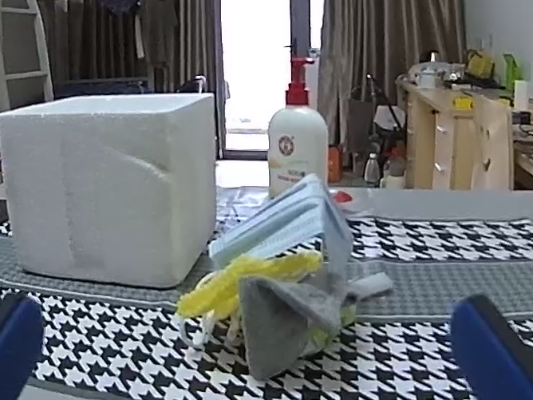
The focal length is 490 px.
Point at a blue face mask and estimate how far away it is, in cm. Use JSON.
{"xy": [300, 216], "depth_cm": 31.8}
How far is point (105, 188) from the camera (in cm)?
41.4
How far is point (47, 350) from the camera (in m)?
0.327
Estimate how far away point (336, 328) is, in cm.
27.8
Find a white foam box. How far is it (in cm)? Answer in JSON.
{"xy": [109, 180], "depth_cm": 41.2}
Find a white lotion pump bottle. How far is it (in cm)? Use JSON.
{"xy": [295, 133], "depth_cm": 53.7}
